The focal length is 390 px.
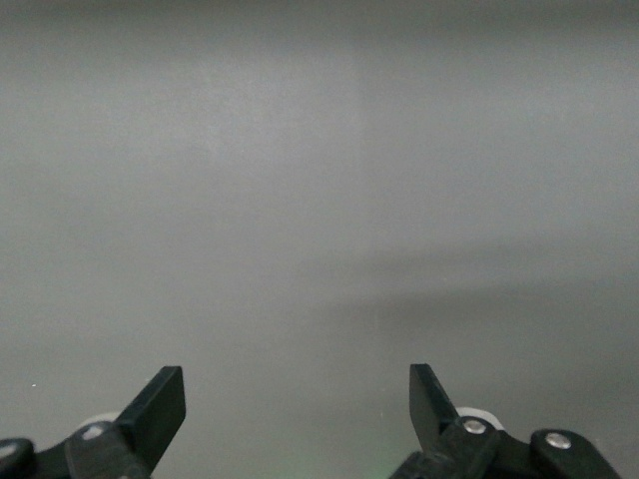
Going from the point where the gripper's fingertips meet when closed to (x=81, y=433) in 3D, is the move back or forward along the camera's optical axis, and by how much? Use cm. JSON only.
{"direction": "back", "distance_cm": 6.0}

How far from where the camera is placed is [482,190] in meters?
0.564

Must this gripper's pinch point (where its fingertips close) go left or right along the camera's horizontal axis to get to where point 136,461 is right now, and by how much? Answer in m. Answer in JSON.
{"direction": "left", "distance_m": 0.032}

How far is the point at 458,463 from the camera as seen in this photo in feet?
0.292

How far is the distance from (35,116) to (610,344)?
93.4cm

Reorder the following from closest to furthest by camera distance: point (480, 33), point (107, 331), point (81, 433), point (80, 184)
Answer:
point (81, 433) → point (480, 33) → point (80, 184) → point (107, 331)

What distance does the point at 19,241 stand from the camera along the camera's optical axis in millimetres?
585

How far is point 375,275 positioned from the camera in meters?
0.589

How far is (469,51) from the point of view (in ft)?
1.739

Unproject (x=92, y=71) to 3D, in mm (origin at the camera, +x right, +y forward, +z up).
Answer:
(-324, 540, 243)

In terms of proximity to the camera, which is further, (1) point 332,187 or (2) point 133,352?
(2) point 133,352

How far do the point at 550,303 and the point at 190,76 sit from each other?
0.633m

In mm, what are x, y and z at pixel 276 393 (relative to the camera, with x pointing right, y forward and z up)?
(-76, 627, -243)

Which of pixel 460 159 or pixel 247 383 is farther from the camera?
pixel 247 383

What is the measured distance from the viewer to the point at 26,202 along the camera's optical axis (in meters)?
0.574

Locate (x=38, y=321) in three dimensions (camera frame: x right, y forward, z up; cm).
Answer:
(-45.1, 60.8, -12.4)

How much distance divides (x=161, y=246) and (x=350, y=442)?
1.449 feet

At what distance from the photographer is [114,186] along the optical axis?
56.9 centimetres

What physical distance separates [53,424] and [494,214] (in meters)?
0.788

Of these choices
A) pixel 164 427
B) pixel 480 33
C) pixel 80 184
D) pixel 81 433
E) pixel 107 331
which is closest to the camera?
pixel 81 433

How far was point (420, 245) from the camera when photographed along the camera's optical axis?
0.580 m

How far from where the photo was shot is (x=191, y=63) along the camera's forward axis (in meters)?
0.537

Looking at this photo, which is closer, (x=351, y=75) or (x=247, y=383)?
(x=351, y=75)

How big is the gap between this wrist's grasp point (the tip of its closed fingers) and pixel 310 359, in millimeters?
467

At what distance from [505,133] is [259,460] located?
65.0 cm

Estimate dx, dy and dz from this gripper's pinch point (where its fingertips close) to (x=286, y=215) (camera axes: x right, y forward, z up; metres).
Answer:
(-0.044, 0.410, 0.105)

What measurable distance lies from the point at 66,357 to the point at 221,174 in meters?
0.394
